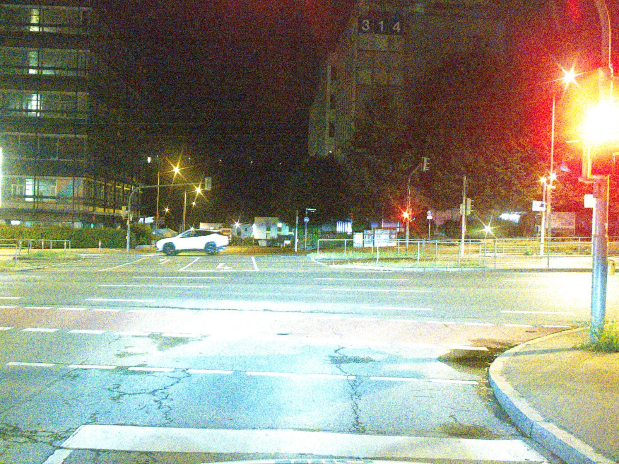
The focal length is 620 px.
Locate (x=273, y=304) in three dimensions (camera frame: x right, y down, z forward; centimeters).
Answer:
(-78, 149, 1345)

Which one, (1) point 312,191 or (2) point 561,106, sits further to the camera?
(1) point 312,191

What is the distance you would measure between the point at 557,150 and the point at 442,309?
134ft

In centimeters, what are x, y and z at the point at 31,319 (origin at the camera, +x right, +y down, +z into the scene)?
(-465, 141, 1035)

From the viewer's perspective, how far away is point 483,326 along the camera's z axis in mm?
11221

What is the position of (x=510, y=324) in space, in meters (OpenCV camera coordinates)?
(3.65, 1.61, 11.46)

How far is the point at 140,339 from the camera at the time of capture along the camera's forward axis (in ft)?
28.7

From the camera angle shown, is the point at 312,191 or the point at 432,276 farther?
the point at 312,191

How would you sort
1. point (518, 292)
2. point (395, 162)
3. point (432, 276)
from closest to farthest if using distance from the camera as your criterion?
point (518, 292), point (432, 276), point (395, 162)

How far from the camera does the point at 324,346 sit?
28.4 ft

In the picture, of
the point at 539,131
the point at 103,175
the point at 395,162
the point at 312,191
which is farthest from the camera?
the point at 103,175

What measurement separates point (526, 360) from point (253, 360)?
344 cm

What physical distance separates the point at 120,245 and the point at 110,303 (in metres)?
45.0

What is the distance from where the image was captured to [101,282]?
18078mm

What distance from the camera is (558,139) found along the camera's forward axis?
49.1 meters

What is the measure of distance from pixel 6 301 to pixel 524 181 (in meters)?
44.8

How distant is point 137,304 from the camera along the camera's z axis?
12.8 meters

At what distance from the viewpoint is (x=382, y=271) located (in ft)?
76.1

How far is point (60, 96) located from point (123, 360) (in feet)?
186

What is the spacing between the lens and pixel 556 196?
52.6 meters

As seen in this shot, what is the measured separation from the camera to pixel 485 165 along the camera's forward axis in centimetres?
5200

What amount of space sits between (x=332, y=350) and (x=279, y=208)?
68538mm
